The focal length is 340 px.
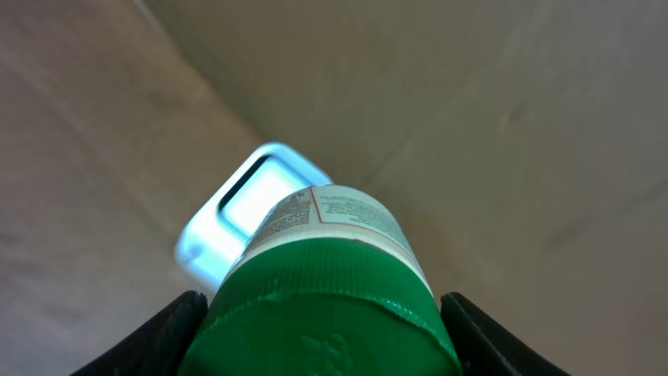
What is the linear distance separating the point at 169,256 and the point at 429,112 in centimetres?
27.0

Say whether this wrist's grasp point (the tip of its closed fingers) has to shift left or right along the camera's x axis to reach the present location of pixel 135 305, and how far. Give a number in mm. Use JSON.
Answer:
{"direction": "left", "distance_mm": 164}

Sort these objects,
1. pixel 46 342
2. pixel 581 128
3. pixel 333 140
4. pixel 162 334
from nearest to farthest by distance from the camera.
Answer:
pixel 162 334
pixel 581 128
pixel 46 342
pixel 333 140

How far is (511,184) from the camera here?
0.274 meters

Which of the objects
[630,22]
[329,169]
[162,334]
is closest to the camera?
[162,334]

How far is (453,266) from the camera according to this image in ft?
1.154

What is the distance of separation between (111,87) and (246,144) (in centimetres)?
16.5

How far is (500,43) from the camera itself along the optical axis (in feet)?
0.767

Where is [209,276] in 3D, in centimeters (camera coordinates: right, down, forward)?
(-11.0, 8.1, 30.5)

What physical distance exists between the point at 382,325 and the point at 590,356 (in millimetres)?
343

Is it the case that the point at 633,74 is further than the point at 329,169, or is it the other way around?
the point at 329,169

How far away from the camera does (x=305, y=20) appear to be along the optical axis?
1.092 feet

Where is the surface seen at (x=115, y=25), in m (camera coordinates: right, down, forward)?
(-0.285, -0.213, 0.443)

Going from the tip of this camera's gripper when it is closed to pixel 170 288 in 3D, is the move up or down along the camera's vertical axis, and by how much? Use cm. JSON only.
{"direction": "down", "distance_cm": 5.6}

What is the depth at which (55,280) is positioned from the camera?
0.883ft

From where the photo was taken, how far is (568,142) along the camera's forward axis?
235 mm

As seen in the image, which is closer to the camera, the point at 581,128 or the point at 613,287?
the point at 581,128

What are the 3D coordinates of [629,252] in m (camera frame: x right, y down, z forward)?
(0.216, 0.047, 0.242)

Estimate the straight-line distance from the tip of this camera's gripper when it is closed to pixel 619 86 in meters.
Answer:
0.229

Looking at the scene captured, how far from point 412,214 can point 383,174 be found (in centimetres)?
5.1

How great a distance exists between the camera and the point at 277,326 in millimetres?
69

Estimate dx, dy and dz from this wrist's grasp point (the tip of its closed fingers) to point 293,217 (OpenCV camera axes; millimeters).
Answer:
(-11, -25, 8)

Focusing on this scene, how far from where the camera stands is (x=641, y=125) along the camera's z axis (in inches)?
8.13

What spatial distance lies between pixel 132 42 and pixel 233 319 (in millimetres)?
490

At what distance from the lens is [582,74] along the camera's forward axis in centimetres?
21.3

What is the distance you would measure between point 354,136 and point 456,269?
175 millimetres

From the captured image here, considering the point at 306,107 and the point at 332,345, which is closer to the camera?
the point at 332,345
